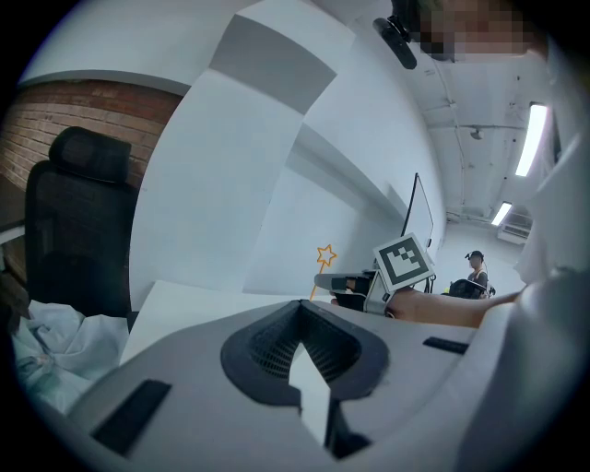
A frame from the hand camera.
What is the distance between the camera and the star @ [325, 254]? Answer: 914 millimetres
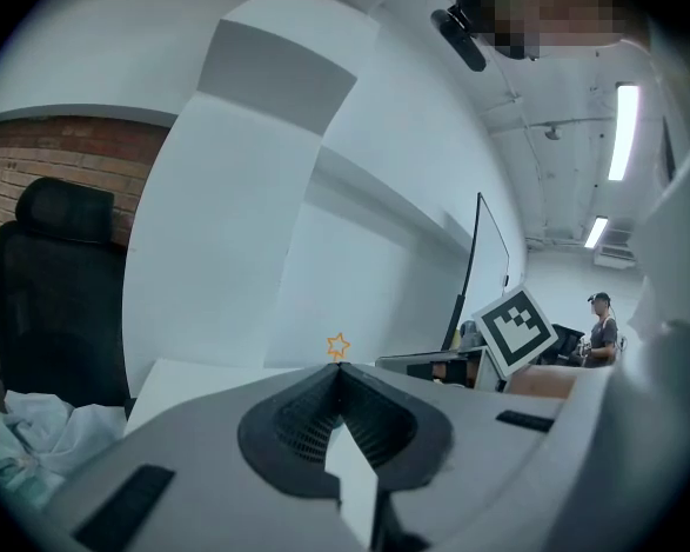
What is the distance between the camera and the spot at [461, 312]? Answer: 788 millimetres
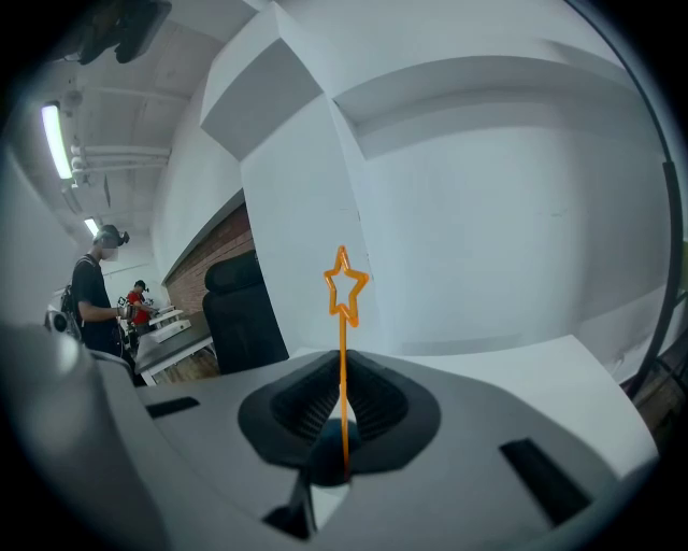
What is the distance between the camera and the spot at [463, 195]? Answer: 382 millimetres
